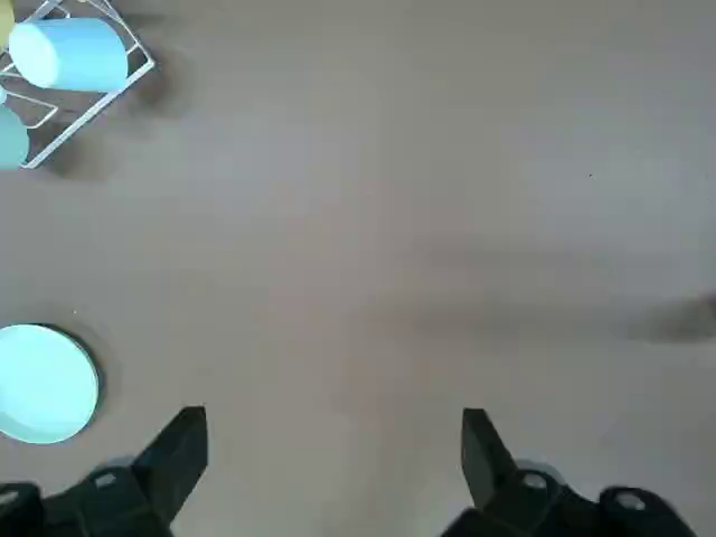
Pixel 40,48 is 5.0 inches above the table.
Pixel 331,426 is 0.0 inches above the table.
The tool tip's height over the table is 18.3 inches.
